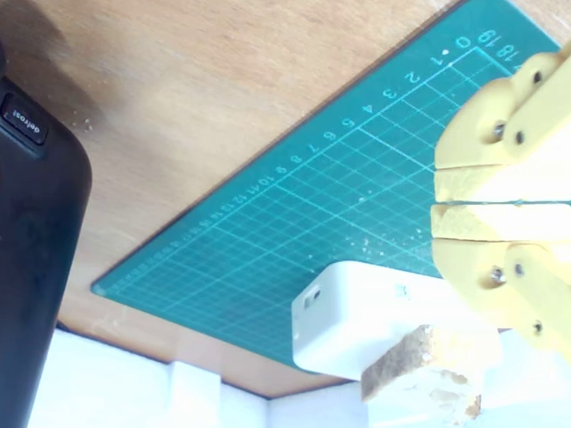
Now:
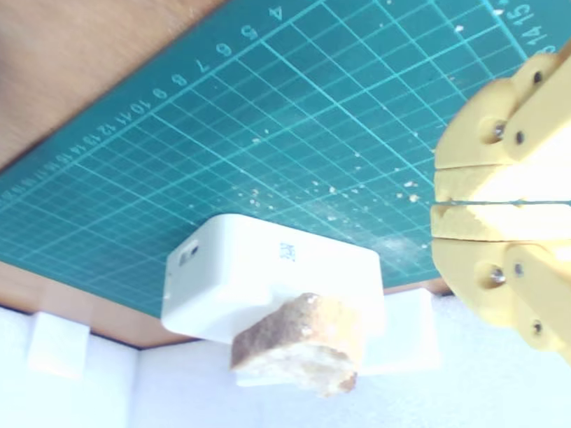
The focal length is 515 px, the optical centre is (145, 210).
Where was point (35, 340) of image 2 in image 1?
[175, 388]
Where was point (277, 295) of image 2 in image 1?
[397, 330]
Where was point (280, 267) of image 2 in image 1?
[396, 305]
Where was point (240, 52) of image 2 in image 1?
[342, 136]
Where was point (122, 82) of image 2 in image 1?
[252, 163]
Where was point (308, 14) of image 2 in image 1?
[392, 107]
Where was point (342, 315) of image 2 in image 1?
[456, 342]
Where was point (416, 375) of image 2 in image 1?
[542, 406]
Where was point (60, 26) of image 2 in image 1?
[208, 131]
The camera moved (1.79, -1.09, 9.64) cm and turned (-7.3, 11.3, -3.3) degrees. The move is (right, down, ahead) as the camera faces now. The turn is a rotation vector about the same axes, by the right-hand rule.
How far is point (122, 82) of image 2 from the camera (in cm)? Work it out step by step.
Match in image 1: (252, 163)
Lens distortion: small
Corrected for the turn = (252, 163) rotated by (7.3, -11.3, 3.3) degrees = (154, 101)
Parallax in x = 154 - 122 = 32 px
Pixels from centre = 154 - 145 = 9 px
Depth = (focal length × move right - pixels from centre × move ahead) / parallax = (515 × 1.79 - 9 × 9.64) / 32 = (921.85 - 86.76) / 32 = 835.09 / 32 = 26.1 cm
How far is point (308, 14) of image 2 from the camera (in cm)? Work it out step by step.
Match in image 1: (392, 107)
Lens distortion: small
Corrected for the turn = (392, 107) rotated by (7.3, -11.3, 3.3) degrees = (289, 58)
Parallax in y = 58 - 14 = 44 px
Pixels from centre = 58 - 210 = -152 px
Depth = (focal length × move down - pixels from centre × move ahead) / parallax = (515 × (-1.09) - (-152) × 9.64) / 44 = (-561.35 - (-1465.28)) / 44 = 903.93 / 44 = 20.5 cm
